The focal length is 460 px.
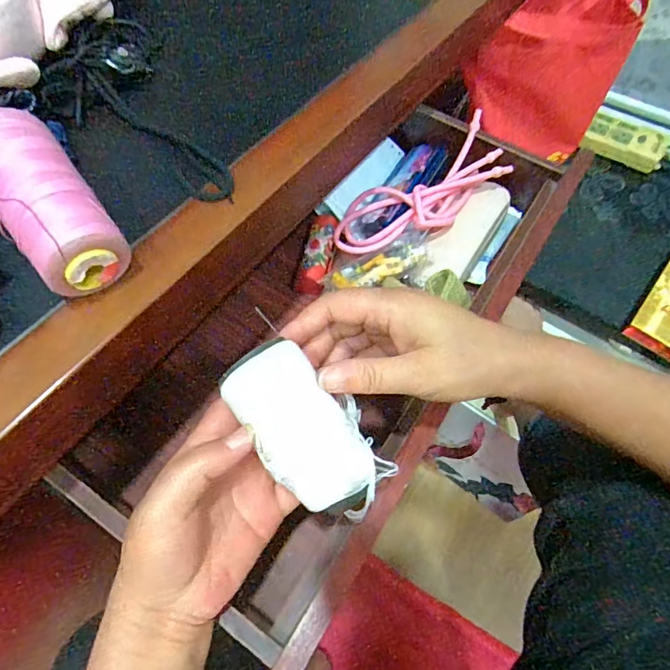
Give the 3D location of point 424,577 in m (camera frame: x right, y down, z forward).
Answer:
(0.182, 0.493, 0.929)

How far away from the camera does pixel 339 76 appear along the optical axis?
400 mm

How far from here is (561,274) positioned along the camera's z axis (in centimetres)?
73.2

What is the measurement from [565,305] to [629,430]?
509 millimetres

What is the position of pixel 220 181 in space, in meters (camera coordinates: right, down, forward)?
(-0.080, -0.107, 0.320)

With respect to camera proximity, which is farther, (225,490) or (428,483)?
(428,483)

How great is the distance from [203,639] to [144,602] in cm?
4.5

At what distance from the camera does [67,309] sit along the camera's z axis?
0.27m

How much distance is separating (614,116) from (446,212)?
0.55 m

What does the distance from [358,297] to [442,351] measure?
6.0 centimetres

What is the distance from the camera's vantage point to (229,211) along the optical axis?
1.035 ft

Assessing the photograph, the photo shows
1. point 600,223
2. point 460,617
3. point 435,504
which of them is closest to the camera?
point 600,223

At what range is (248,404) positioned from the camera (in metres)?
0.27

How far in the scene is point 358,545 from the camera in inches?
11.42

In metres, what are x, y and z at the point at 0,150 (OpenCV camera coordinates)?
(-0.189, -0.104, 0.259)

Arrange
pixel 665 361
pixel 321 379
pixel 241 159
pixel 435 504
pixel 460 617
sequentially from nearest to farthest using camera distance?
pixel 321 379 < pixel 241 159 < pixel 665 361 < pixel 460 617 < pixel 435 504

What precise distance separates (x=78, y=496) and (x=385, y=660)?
0.69 m

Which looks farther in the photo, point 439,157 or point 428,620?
point 428,620

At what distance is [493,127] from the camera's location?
0.65 metres

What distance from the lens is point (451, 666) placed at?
77.7 centimetres

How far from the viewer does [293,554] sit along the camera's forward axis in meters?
0.37

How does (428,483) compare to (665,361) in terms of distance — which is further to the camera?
(428,483)

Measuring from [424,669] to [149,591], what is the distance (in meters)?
0.73
